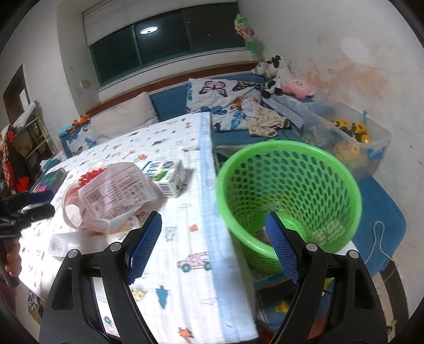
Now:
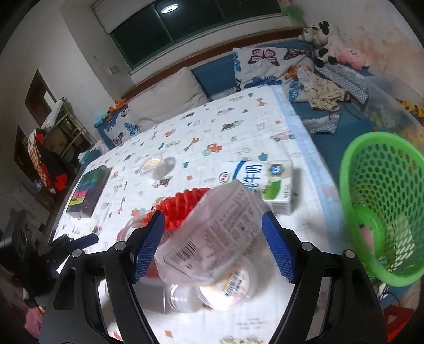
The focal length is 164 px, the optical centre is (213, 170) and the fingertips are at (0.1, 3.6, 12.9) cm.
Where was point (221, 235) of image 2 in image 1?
[116, 191]
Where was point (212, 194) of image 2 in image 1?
[114, 166]
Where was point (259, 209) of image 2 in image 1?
[149, 187]
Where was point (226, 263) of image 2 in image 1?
[120, 215]
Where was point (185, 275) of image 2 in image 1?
[94, 215]
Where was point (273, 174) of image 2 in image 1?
[165, 167]
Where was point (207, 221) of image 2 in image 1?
[108, 179]
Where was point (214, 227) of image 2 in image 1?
[112, 184]
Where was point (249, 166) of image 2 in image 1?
[153, 163]
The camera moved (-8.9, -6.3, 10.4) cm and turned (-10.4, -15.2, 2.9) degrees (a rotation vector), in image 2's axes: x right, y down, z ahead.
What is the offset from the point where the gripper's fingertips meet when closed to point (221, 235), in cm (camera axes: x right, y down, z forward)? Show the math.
Same point in image 1: (116, 191)
Lens distortion: large, but it mostly cancels out here
Corrected for the turn = (116, 191) rotated by (10.4, 15.2, -2.9) degrees = (169, 164)
Disparity in y = 164 - 235 = -71 px
Pixels from centre = 164 - 170 = -6 px
Depth = (focal length * move down - pixels from centre * move ahead) / disparity = (164 * (-6.3) - (-6) * 10.4) / (-71) = (-1033.2 - (-62.4)) / (-71) = -970.8 / (-71) = 13.7 cm
Right of the camera: about 0.7 cm
Down from the camera: about 5.7 cm
Offset = (right, down, depth) - fingertips = (0.7, 5.7, 13.7) - (0.1, 3.6, 12.9) = (0.6, 2.1, 0.8) cm
Is that point where the fingertips would close? no
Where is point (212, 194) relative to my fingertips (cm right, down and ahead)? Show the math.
Same point in image 1: (114, 166)
Lens distortion: large, but it mostly cancels out here
Corrected for the turn = (114, 166) rotated by (10.4, 15.2, -2.9) degrees = (164, 141)
Disparity in y = 141 - 194 = -53 px
Pixels from centre = 141 - 170 = -29 px
Depth = (focal length * move down - pixels from centre * move ahead) / disparity = (164 * (-6.3) - (-29) * 10.4) / (-53) = (-1033.2 - (-301.6)) / (-53) = -731.6 / (-53) = 13.8 cm
Right of the camera = (x - centre x) * depth / focal length = (212 - 213) * 13.8 / 164 = -0.1 cm
Down from the camera = (y - centre y) * depth / focal length = (194 - 170) * 13.8 / 164 = 2.0 cm
Offset = (right, down, depth) - fingertips = (-0.1, 2.0, 13.8) - (0.1, 3.6, 12.9) = (-0.2, -1.6, 0.9) cm
Is that point where the fingertips would close? maybe
